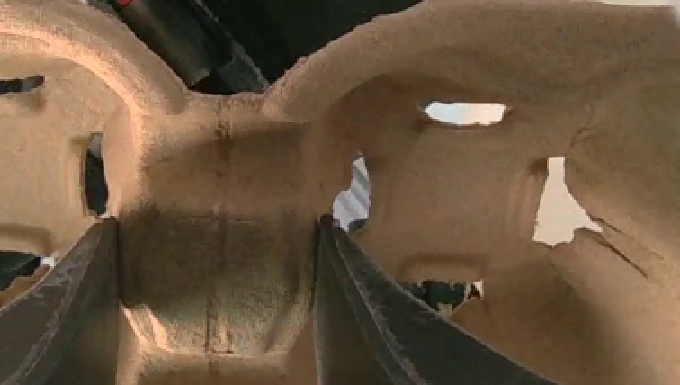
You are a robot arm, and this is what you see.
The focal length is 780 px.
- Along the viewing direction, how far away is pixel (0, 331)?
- About 0.090 m
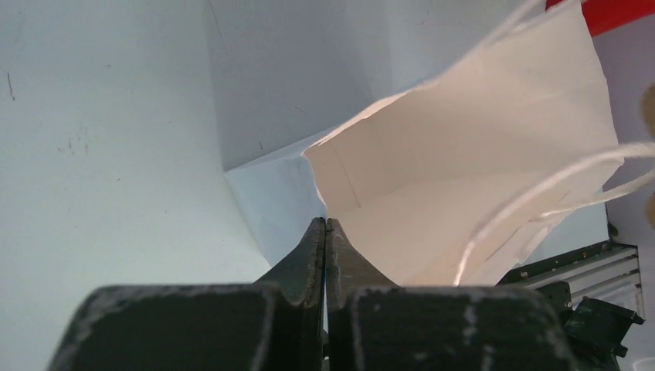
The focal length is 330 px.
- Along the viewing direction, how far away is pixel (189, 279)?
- About 0.365 m
